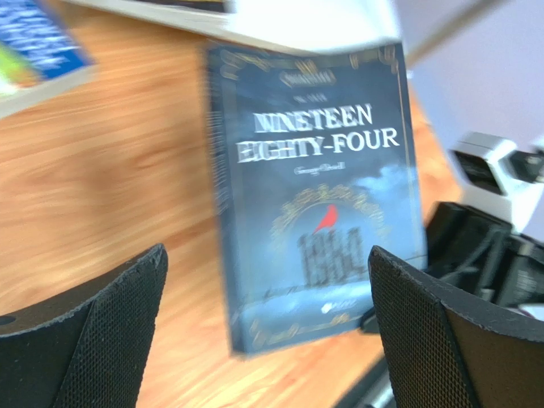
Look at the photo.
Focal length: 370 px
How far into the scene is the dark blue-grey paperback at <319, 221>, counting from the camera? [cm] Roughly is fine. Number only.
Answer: 26
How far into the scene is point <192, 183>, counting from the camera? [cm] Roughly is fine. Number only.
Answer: 43
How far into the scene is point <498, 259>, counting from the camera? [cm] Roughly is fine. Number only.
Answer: 26
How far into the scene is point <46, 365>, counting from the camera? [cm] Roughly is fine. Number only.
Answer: 7
